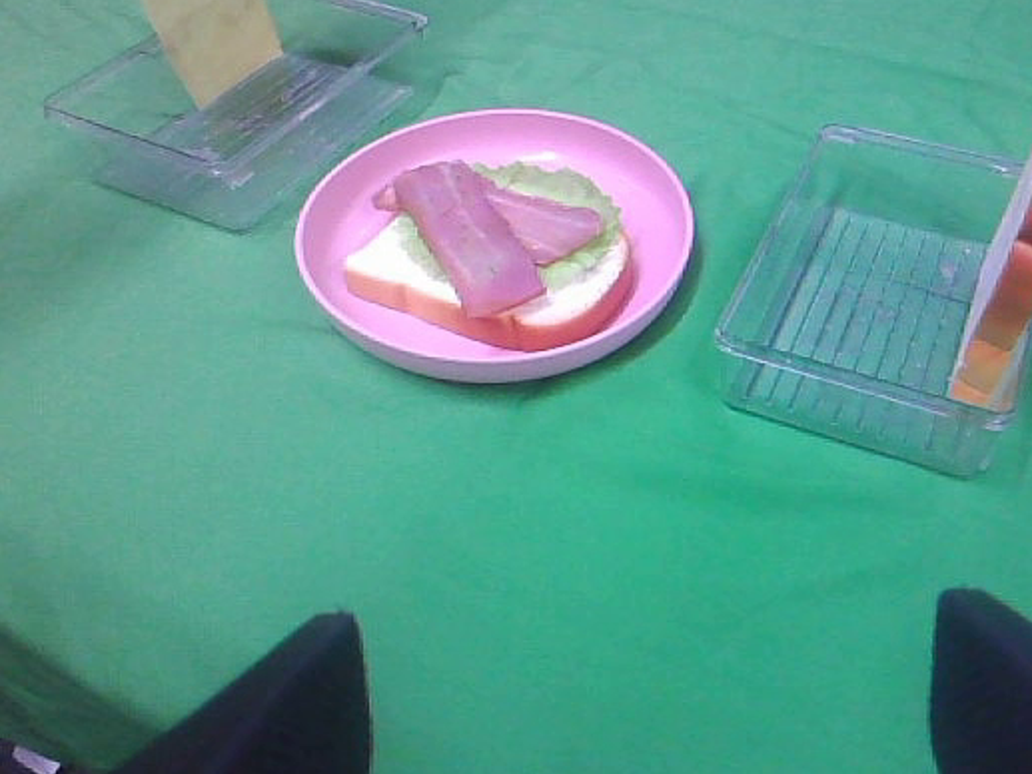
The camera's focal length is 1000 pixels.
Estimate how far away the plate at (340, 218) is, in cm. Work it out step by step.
Actual size ≈ 20.2 cm
Edge pixels: (296, 246), (691, 246)
Size in pixels = 691 - 296 = 395 px
Distance from the camera = focal length × actual size / size in pixels = 1000 × 20.2 / 395 = 51.1 cm
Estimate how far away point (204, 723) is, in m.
0.090
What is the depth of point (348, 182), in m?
0.552
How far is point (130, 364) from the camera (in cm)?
49.2
